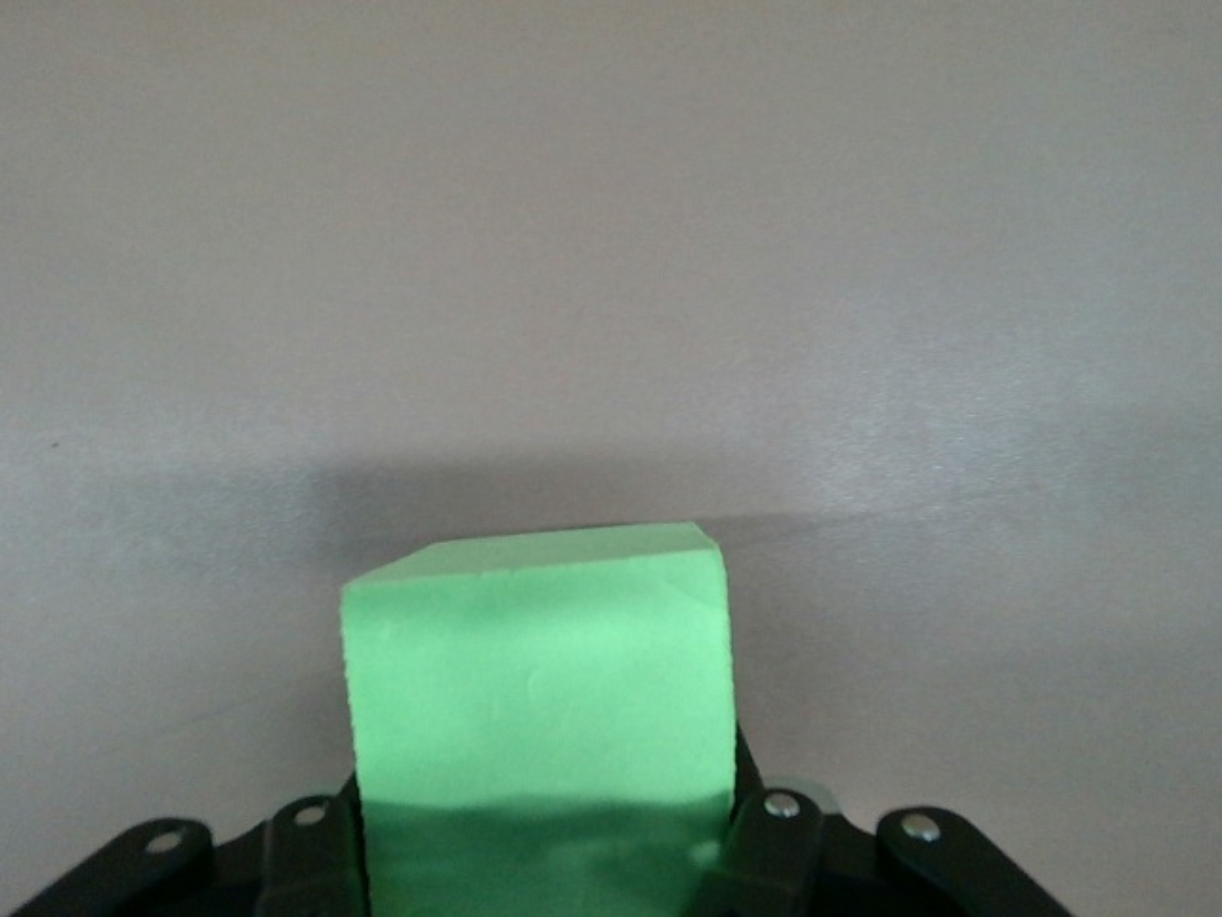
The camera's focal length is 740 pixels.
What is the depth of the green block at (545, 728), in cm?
11.5
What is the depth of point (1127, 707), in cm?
19.7
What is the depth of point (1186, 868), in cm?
19.5
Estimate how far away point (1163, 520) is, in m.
0.198
